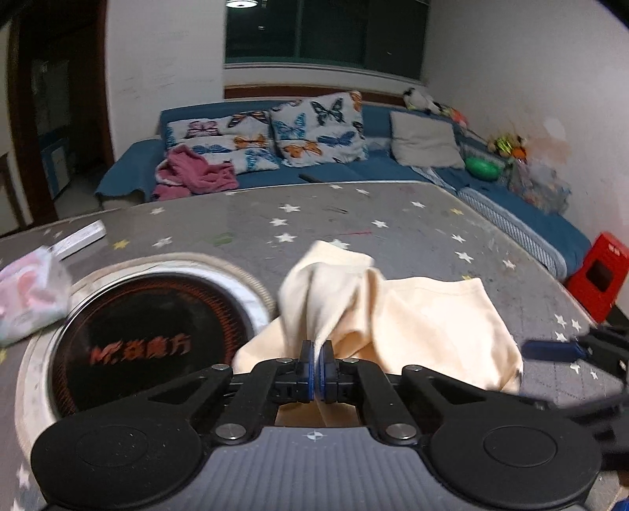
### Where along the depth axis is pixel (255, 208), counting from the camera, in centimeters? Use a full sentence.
Looking through the camera, pixel (255, 208) is about 46.8 centimeters away.

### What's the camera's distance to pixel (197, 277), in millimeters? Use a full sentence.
The camera sees pixel (197, 277) at a depth of 330 millimeters.

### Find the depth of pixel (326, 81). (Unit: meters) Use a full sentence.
Seen from the camera, pixel (326, 81) lies at a depth of 2.091 meters.

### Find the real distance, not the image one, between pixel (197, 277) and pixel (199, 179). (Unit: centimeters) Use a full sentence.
The distance separating pixel (197, 277) and pixel (199, 179) is roughly 109.0 centimeters.

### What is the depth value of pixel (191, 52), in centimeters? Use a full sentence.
Pixel (191, 52) is at a depth of 129.2 centimeters.

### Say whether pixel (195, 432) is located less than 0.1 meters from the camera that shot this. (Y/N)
Y

